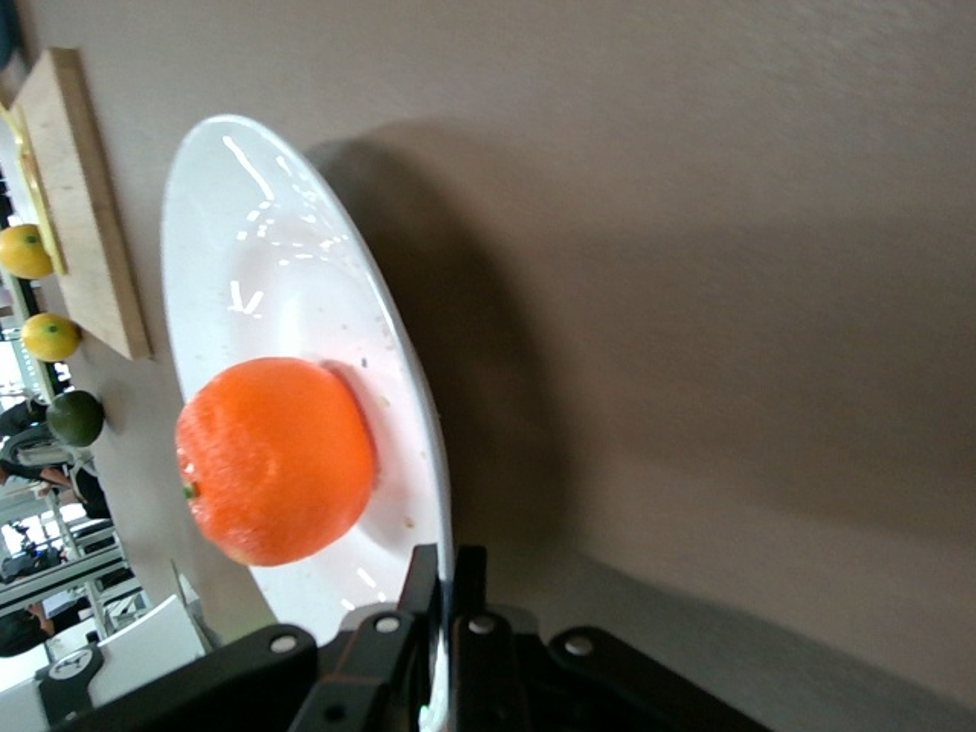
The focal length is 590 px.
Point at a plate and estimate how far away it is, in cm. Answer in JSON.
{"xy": [269, 267], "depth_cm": 22.7}
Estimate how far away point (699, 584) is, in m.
0.129
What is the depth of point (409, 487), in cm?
20.4
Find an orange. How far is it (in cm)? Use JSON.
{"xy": [276, 456], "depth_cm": 18.3}
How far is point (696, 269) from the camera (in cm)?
11.0
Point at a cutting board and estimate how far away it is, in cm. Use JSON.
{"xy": [52, 105], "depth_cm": 46.5}
